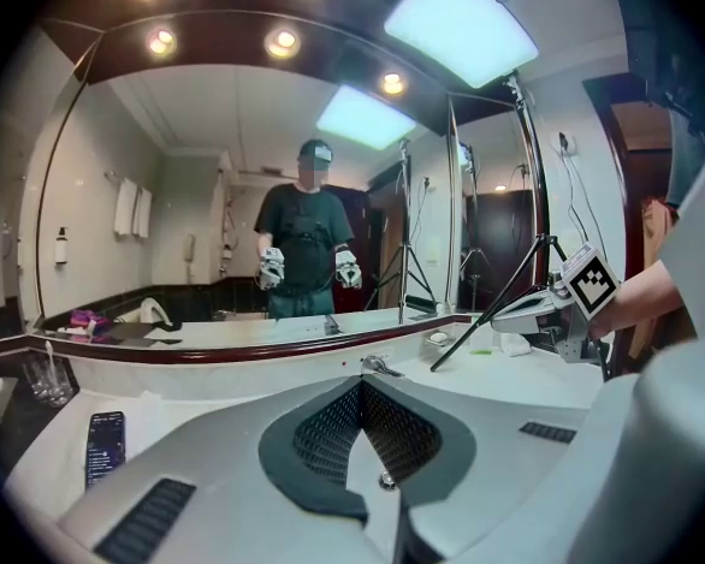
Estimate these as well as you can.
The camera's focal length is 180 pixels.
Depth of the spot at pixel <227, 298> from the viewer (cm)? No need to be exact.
about 193 centimeters

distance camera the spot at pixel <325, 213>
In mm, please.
about 971 millimeters

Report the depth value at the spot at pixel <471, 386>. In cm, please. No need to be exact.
about 40 centimeters

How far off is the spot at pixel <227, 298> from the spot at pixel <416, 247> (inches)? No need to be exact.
about 83 inches

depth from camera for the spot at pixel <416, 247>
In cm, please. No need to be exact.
about 113 centimeters

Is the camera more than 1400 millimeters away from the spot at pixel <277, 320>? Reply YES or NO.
NO

